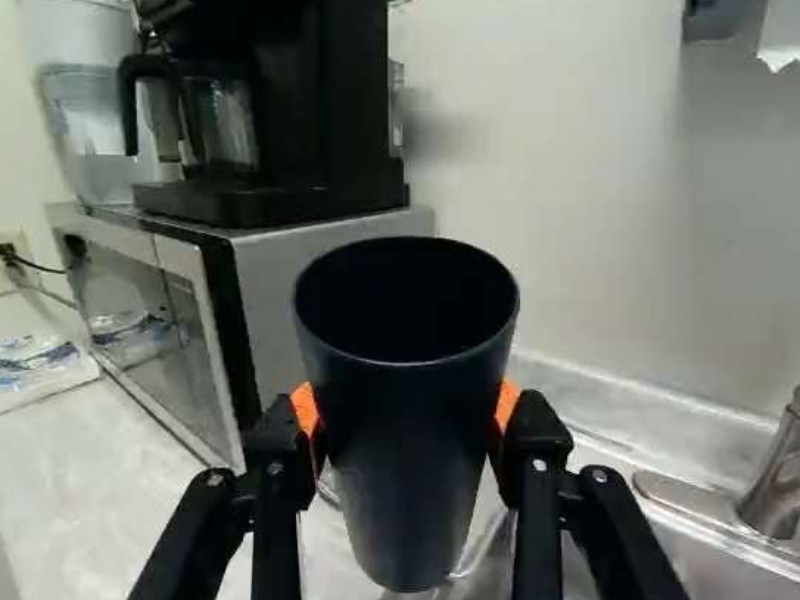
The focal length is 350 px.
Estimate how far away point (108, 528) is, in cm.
39.1
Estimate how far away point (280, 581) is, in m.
0.09
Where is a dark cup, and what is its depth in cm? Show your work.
Location: (405, 322)
Opposite edges: (406, 238), (406, 590)
Apparent size = 590 - 238 = 352 px
Physical size ≈ 16.7 cm
Distance from the camera = focal length * physical size / apparent size = 350 * 16.7 / 352 = 16.6 cm
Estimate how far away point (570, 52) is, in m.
0.45
